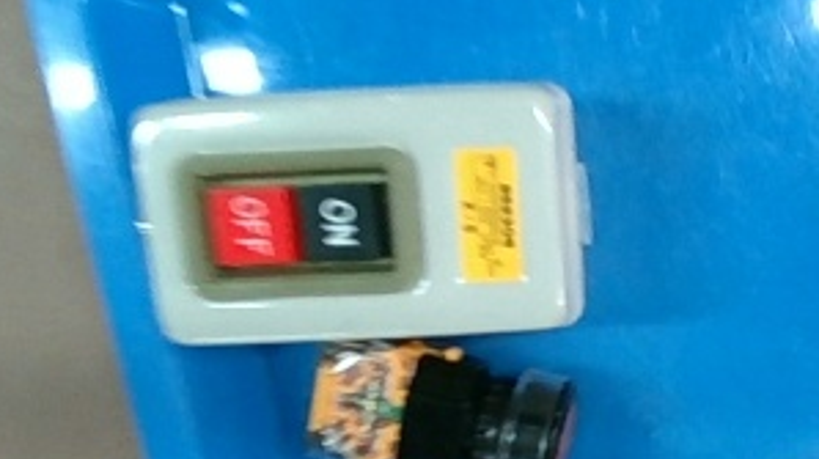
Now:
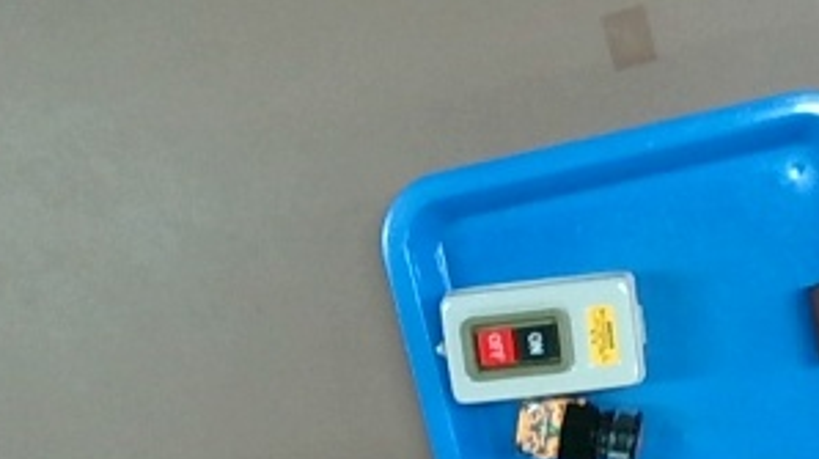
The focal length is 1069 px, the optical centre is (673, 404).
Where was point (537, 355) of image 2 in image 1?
[343, 251]
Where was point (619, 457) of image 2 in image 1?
out of view
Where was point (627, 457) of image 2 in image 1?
out of view
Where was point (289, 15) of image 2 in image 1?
out of view
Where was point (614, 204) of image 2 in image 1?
out of view
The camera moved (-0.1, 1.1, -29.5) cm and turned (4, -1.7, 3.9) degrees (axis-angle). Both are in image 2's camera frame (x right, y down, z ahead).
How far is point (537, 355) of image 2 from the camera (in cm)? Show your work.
Same point in image 1: (343, 251)
Lens distortion: small
Corrected for the turn = (343, 251) rotated by (-4, 1.7, -3.9) degrees = (373, 349)
Parallax in x = 373 - 537 = -164 px
Pixels from centre = 373 - 673 = -300 px
Depth = (focal length · move right - pixels from centre · move ahead) / parallax = (1069 · (-0.1) - (-300) · (-29.5)) / (-164) = (-106.9 - 8850) / (-164) = -8956.9 / (-164) = 54.6 cm
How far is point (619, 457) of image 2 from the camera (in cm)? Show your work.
Same point in image 1: out of view, so can't triangulate
Depth ≈ 57.4 cm
